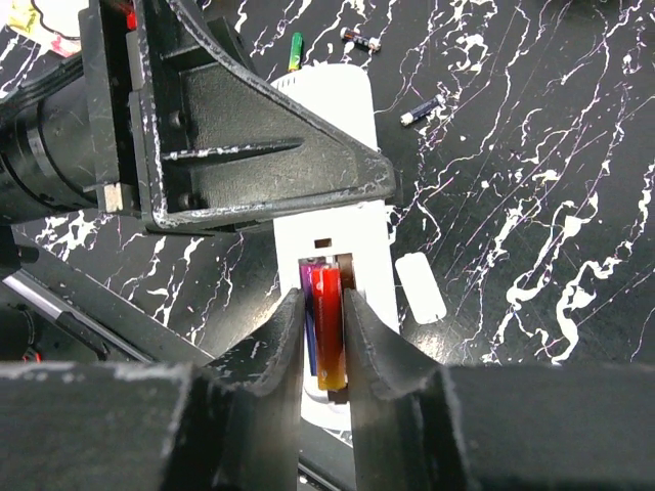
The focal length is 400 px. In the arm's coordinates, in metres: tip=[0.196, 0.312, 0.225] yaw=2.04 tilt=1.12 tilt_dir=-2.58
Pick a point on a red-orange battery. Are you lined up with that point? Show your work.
Red-orange battery: pixel (325, 281)
Spot straight below the gripper: (326, 302)
Gap right in the picture ~ 0.002 m
Gap up in the picture ~ 0.006 m
Picture right, in the arm's axes = (cos(yaw), sin(yaw)) = (cos(2.04), sin(2.04)) = (-0.452, 0.892)
Picture up, in the arm's axes = (-sin(yaw), cos(yaw)) = (-0.892, -0.452)
Move = gap right * picture right + gap up * picture up = 0.002 * (-0.452, 0.892) + 0.006 * (-0.892, -0.452) = (-0.006, -0.001) m
Target = tip + move = (0.196, 0.312) + (-0.006, -0.001) = (0.190, 0.311) m
Distance to move = sqrt((-0.006)**2 + (-0.001)**2) = 0.006 m
Lined up (within 0.02 m)? 0.006 < 0.02, so yes
